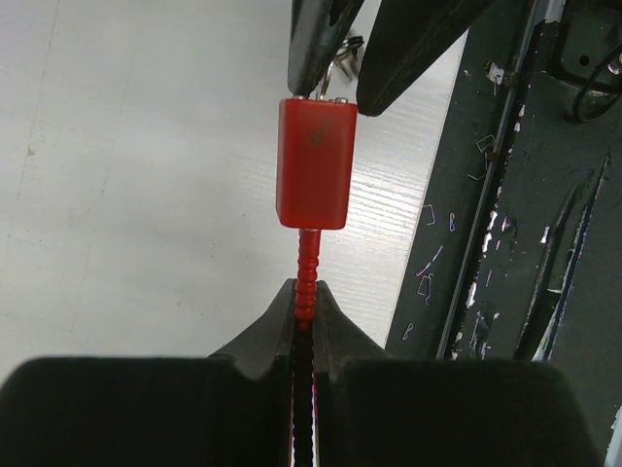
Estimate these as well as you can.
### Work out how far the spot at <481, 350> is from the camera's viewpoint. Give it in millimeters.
Approximately 244 mm

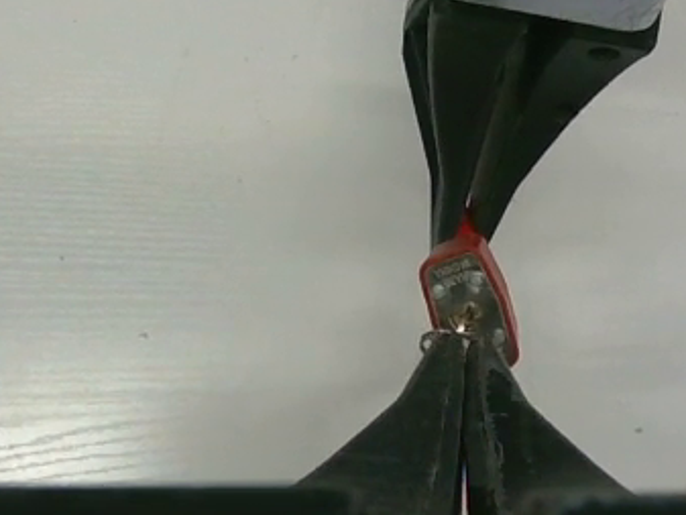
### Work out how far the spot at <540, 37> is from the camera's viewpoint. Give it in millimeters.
Approximately 183 mm

